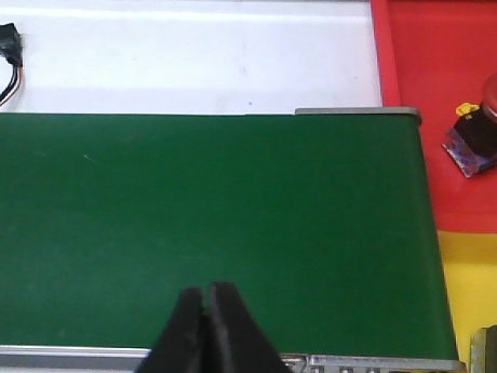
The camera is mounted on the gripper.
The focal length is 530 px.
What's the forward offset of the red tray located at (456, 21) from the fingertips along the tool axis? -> 38 centimeters
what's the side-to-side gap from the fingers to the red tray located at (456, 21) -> right: 21 centimeters
